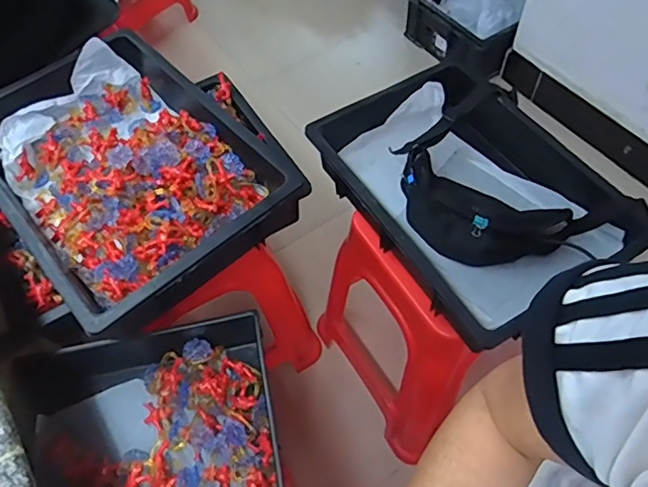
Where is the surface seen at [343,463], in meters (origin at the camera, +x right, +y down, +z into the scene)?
(0.043, 0.485, 1.170)

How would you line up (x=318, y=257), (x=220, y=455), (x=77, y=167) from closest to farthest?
(x=220, y=455) → (x=77, y=167) → (x=318, y=257)

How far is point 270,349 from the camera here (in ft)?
3.752

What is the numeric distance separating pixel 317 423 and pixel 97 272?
2.238ft

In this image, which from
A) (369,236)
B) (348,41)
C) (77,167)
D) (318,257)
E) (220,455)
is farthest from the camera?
(348,41)

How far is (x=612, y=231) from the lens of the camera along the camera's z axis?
31.37 inches

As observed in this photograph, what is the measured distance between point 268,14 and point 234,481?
1.898 metres

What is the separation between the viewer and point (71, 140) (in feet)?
2.783

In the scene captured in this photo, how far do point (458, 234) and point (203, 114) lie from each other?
423 millimetres

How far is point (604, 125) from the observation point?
1568mm

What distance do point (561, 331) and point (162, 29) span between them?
2303mm

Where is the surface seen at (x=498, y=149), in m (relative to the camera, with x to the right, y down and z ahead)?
(0.303, -0.163, 0.928)

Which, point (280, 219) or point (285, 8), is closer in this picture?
point (280, 219)

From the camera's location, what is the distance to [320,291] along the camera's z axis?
4.905 ft

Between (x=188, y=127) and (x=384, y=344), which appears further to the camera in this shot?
(x=384, y=344)

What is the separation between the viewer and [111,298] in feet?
2.261

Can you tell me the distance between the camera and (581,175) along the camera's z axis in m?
0.807

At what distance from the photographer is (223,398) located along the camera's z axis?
69.9 centimetres

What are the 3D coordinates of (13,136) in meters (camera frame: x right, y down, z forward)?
(-0.472, -0.162, 0.806)

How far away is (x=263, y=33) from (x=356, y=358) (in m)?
1.436

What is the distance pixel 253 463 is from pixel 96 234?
374mm

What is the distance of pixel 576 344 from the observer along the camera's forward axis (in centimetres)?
20.3

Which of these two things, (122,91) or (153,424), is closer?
(153,424)
